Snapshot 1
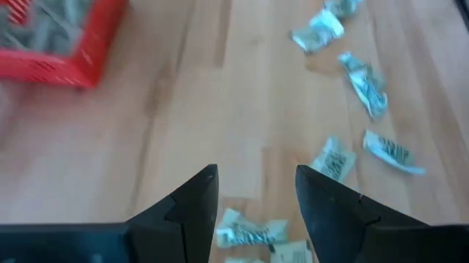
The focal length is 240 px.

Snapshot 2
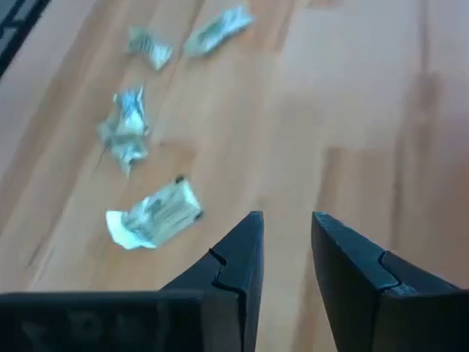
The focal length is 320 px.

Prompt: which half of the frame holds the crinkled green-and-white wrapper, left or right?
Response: left

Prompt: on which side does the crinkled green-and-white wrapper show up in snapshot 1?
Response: right

